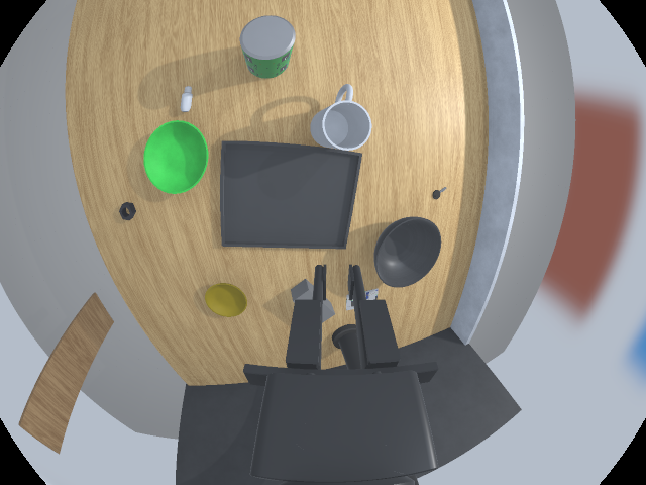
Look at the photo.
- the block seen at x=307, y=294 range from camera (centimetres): 47.2
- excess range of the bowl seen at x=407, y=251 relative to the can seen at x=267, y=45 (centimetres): 31.8
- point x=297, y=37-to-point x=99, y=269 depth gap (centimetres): 92.3
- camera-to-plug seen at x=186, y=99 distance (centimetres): 28.2
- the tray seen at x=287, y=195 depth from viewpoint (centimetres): 41.4
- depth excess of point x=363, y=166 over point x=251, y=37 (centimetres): 22.3
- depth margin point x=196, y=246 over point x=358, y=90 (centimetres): 6.0
